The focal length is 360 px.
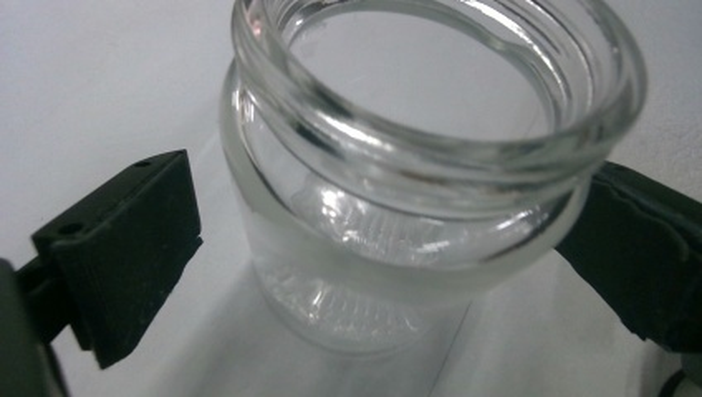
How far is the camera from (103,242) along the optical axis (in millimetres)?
59

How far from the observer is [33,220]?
13.2 centimetres

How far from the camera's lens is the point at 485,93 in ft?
0.652

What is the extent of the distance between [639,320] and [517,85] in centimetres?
16.5

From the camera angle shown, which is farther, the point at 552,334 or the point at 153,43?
the point at 153,43

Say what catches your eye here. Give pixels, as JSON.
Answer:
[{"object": "jar", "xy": [414, 189]}]

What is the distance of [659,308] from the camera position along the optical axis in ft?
0.208

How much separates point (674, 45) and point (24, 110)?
1.297 feet

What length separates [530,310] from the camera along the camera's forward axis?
0.456 ft

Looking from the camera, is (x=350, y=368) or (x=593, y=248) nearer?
(x=593, y=248)

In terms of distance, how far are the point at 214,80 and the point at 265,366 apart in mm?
136

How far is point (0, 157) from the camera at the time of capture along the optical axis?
0.471 ft

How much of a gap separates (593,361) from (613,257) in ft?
0.282

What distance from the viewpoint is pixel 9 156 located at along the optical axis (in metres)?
0.144

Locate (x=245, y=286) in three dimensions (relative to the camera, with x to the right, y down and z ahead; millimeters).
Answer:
(-38, 32, 129)

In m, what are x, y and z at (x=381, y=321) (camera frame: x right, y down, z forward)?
(0.010, 0.039, 0.113)

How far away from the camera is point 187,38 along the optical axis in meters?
0.193

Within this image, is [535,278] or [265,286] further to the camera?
[535,278]
